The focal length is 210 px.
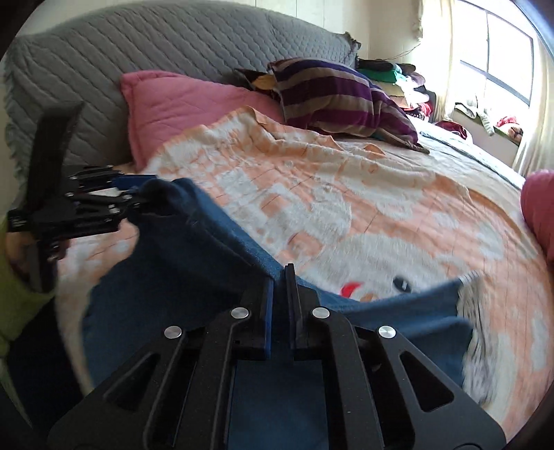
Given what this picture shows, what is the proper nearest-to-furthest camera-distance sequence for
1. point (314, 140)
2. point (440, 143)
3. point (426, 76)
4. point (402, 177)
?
point (402, 177), point (314, 140), point (440, 143), point (426, 76)

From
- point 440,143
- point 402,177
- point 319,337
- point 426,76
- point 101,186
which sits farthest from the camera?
point 426,76

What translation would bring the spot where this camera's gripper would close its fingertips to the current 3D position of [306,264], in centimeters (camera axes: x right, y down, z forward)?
(3.8, 2.0, 14.2)

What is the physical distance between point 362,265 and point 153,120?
55.8cm

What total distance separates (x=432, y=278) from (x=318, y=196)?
249 millimetres

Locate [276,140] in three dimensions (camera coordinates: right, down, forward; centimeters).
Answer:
(0.1, -20.6, 51.2)

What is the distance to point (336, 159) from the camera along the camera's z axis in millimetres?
461

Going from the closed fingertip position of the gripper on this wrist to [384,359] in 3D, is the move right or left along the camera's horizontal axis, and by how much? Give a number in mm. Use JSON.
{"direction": "right", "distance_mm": 33}

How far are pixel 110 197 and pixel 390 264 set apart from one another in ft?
1.118

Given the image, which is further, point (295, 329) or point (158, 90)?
point (158, 90)

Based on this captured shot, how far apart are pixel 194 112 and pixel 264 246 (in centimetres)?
41.9

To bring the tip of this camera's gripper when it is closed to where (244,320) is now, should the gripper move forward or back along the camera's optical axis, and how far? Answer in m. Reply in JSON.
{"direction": "back", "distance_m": 0.058}

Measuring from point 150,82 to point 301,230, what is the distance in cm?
58.4

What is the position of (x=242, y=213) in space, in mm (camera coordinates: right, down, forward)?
(-56, -14, 348)

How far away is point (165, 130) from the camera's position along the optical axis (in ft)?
1.427

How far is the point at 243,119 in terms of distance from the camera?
0.513 m

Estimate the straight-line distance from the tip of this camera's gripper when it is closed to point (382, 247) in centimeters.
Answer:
22.7

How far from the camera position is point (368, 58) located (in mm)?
1852

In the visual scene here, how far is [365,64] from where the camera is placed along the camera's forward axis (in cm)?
130.8

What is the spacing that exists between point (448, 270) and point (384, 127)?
563mm

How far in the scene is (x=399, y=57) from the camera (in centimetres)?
157.6

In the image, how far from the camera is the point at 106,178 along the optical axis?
0.176 metres

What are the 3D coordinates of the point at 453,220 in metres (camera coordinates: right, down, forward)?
(0.379, -0.002, 0.340)

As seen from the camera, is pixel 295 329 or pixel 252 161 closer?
pixel 295 329

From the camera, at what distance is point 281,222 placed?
335 mm

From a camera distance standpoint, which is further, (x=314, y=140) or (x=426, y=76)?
(x=426, y=76)

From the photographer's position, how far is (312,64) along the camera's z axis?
52.9 centimetres
